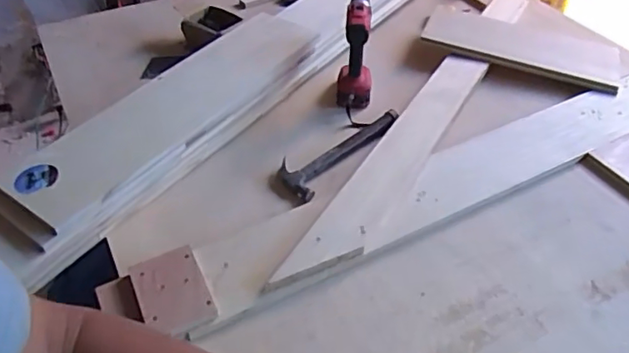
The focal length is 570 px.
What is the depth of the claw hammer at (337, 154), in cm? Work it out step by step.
Opposite edges: (289, 200), (391, 109)
Real size across the line of sight ~ 28.1 cm
Apparent size = sqrt((391 - 289)**2 + (200 - 109)**2) = 137 px
Depth = focal length * real size / apparent size = 570 * 28.1 / 137 = 116.9 cm
